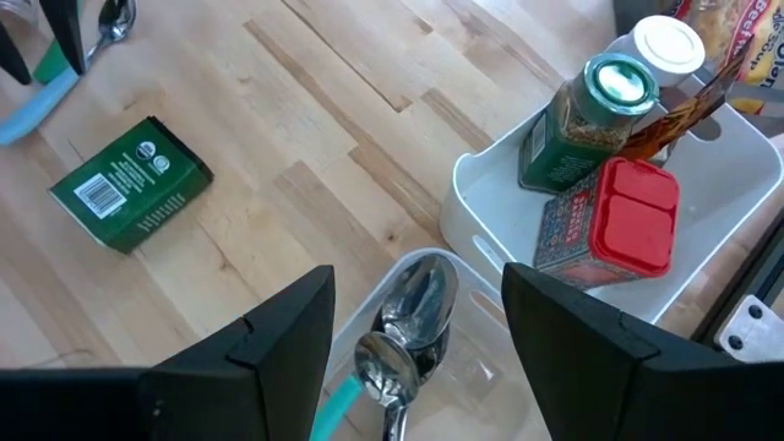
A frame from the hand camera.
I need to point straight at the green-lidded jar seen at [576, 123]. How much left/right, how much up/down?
Needs 10.0 centimetres to the right and 2.6 centimetres up to point at the green-lidded jar seen at [576, 123].
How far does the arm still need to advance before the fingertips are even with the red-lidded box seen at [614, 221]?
Around 11.2 centimetres to go.
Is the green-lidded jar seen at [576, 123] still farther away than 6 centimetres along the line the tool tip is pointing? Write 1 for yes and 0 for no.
1
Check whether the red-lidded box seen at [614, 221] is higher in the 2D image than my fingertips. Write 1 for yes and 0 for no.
1.
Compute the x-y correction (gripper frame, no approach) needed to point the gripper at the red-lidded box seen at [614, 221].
In the gripper's frame, pointing the fingers straight at the red-lidded box seen at [614, 221] calls for a shift of 11.5 centimetres to the right and 2.4 centimetres down.
